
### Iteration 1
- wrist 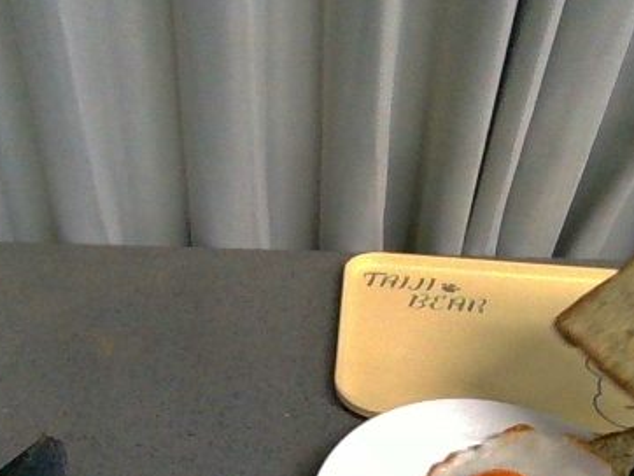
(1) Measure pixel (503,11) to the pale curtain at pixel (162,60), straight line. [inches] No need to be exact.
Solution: roughly 11 inches

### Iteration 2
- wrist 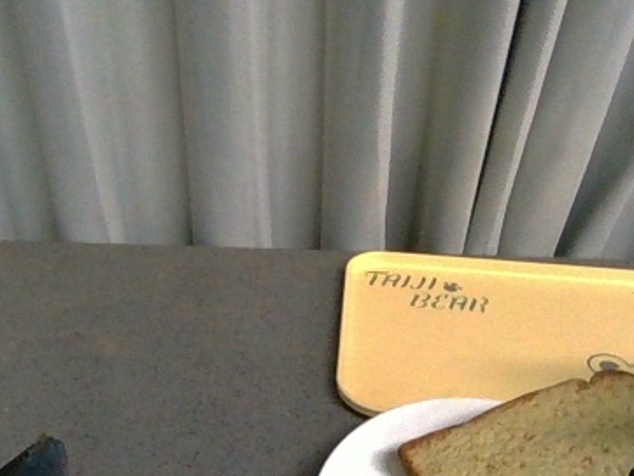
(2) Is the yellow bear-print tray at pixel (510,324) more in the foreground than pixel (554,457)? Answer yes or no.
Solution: no
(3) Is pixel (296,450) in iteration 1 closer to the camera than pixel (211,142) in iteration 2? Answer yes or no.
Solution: yes
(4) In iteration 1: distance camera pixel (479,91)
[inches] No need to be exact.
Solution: roughly 24 inches
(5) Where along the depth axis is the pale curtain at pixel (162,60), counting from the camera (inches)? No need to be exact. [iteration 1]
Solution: roughly 25 inches
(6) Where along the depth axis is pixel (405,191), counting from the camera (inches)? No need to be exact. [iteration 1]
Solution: roughly 27 inches
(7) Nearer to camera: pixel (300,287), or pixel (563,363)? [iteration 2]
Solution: pixel (563,363)
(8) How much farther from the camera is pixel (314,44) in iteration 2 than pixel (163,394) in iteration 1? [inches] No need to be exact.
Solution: 5 inches
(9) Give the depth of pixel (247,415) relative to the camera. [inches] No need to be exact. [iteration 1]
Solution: roughly 18 inches
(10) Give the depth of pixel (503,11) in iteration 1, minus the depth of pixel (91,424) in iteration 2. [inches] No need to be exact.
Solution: 5 inches
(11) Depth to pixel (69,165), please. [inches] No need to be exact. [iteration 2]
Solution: roughly 25 inches
